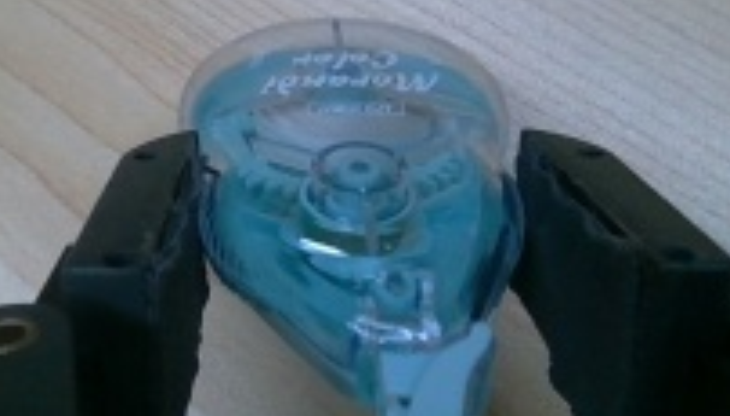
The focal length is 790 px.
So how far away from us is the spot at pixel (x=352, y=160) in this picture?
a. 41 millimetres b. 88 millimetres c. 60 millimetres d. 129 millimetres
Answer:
b. 88 millimetres
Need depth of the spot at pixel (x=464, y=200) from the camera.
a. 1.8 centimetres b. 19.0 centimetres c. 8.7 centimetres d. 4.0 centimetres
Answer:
c. 8.7 centimetres
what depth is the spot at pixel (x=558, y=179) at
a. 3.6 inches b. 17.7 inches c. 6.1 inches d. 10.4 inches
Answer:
a. 3.6 inches
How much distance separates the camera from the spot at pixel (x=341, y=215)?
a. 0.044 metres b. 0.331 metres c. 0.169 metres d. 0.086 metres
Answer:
d. 0.086 metres
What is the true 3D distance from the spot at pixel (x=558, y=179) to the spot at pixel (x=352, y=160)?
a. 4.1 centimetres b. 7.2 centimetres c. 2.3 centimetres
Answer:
c. 2.3 centimetres
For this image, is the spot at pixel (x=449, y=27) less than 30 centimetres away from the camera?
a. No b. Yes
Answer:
b. Yes
